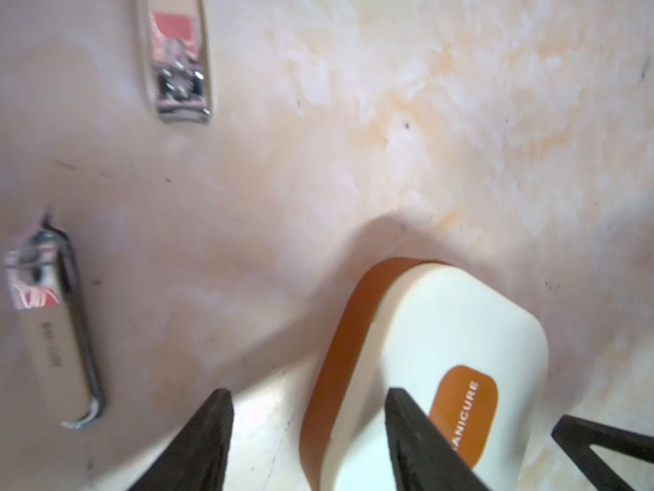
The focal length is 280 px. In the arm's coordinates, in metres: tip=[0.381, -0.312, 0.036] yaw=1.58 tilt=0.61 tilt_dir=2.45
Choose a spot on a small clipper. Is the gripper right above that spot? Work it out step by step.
Small clipper: at (42, 277)
Going straight down, the gripper lands at: (287, 378)
Error right in the image ≈ -0.072 m
Error up in the image ≈ 0.043 m
Image right, in the arm's axes = (cos(yaw), sin(yaw)) = (cos(1.58), sin(1.58)) = (-0.009, 1.000)
Image up, in the arm's axes = (-sin(yaw), cos(yaw)) = (-1.000, -0.009)
Move = error right · image right + error up · image up = -0.072 · (-0.009, 1.000) + 0.043 · (-1.000, -0.009) = (-0.042, -0.072) m
New position = tip + move = (0.381, -0.312) + (-0.042, -0.072) = (0.339, -0.384) m
Distance to move = √((-0.042)² + (-0.072)²) = 0.083 m
Lined up (within 0.02 m)? 0.083 ≥ 0.02, so no
